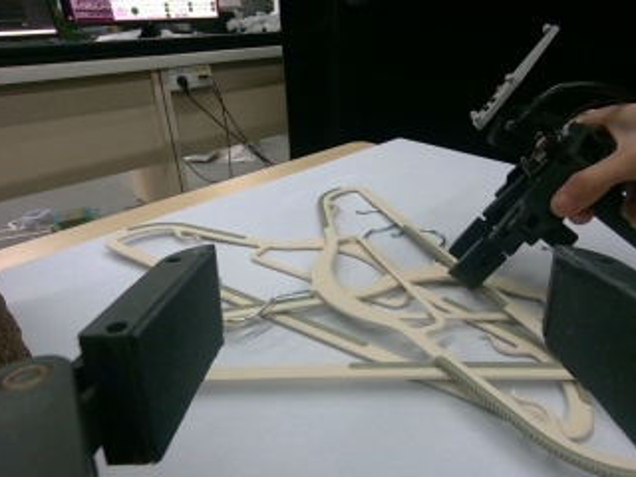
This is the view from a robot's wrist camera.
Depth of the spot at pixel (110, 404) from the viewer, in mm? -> The camera is 69 mm from the spot at pixel (110, 404).
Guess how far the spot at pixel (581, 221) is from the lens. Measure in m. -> I'd say 0.294 m.
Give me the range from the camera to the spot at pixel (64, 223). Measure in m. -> 1.804 m or so.
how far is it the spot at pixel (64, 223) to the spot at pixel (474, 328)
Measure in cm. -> That's roughly 188.4 cm.
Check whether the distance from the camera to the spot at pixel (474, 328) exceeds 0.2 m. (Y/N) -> Y
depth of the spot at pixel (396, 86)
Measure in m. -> Its depth is about 1.243 m.
